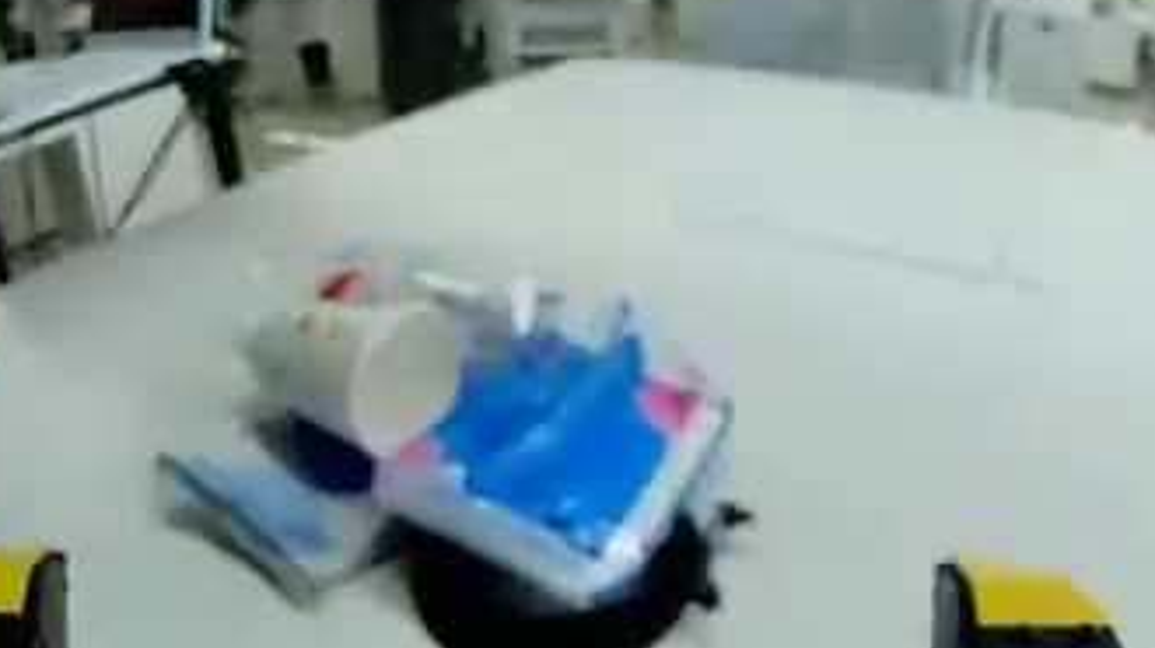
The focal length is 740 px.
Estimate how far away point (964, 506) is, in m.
0.262
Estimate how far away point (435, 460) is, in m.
0.284
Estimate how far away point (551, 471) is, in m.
0.258
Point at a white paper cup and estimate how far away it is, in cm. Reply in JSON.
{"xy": [365, 369], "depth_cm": 29.6}
